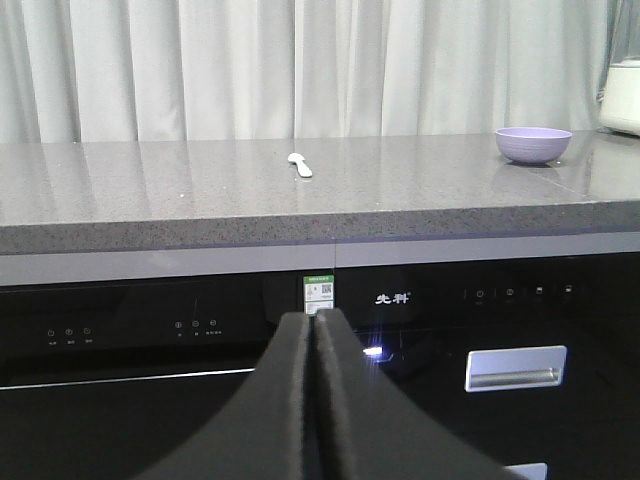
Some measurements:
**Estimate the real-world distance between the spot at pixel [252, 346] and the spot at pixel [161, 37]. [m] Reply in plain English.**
Around 0.81m, point to point.

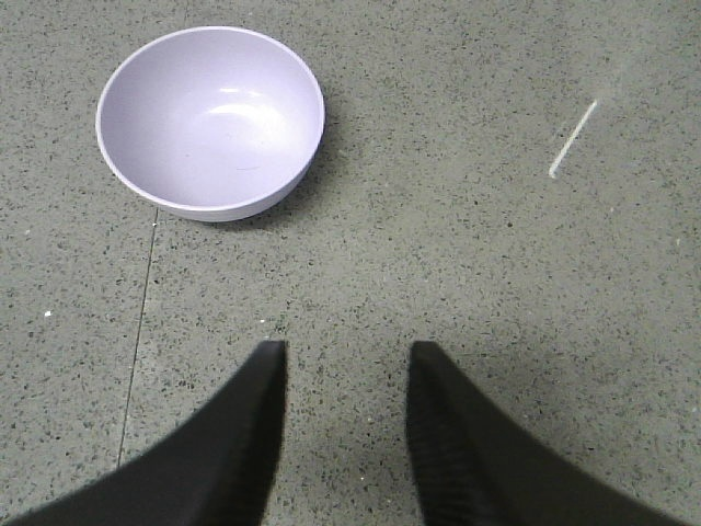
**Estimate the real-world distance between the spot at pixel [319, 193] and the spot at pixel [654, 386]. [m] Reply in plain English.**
Around 0.24m, point to point.

